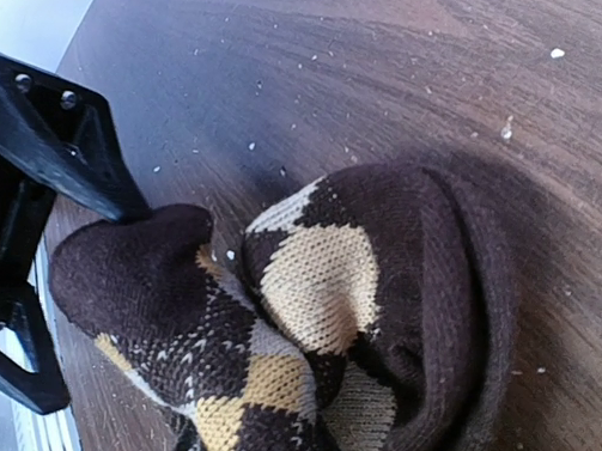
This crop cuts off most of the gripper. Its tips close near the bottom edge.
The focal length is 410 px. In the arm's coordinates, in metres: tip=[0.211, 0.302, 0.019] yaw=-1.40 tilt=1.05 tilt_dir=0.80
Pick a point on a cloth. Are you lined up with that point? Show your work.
Cloth: pixel (369, 317)
Where the gripper would land if lowered straight down: (302, 423)
Error right in the image ≈ 0.030 m
Error up in the image ≈ 0.027 m
Image right, in the arm's axes = (cos(yaw), sin(yaw)) = (cos(-1.40), sin(-1.40)) = (0.170, -0.985)
Image up, in the arm's axes = (-sin(yaw), cos(yaw)) = (0.985, 0.170)
Move = error right · image right + error up · image up = 0.030 · (0.170, -0.985) + 0.027 · (0.985, 0.170) = (0.032, -0.025) m
Target = tip + move = (0.211, 0.302) + (0.032, -0.025) = (0.243, 0.277) m
Length of the move = √(0.032² + (-0.025)²) = 0.041 m
Lined up (within 0.02 m)? 0.041 ≥ 0.02, so no
